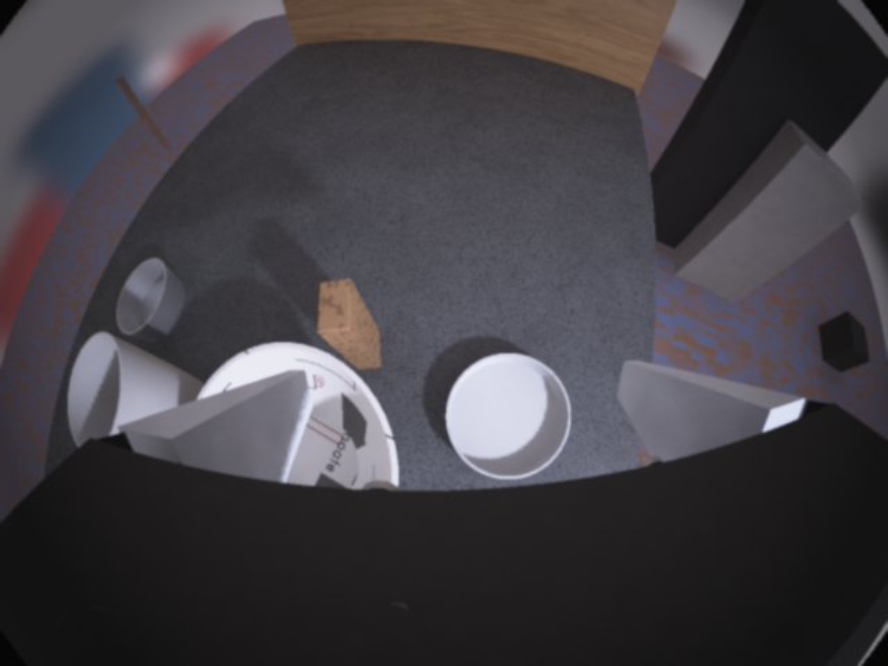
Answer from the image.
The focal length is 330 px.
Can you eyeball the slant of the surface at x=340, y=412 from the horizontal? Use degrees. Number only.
59
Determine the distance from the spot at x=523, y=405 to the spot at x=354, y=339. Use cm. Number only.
14
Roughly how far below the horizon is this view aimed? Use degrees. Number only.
71
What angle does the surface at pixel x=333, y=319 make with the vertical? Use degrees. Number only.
90
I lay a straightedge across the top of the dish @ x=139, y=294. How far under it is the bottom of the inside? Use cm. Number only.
4
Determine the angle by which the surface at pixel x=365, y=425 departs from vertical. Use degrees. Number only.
29
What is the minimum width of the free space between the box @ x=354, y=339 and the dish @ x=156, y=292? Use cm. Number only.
21
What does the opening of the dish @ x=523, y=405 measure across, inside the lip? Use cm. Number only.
9
